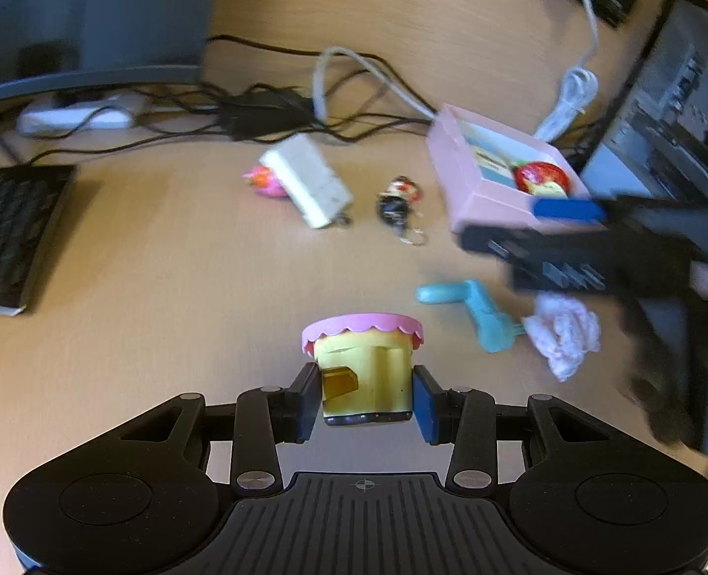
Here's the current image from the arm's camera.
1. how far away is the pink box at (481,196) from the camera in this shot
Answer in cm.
32.0 centimeters
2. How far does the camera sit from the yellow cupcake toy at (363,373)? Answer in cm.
13.0 centimeters
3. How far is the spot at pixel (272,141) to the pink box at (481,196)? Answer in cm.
23.1 centimeters
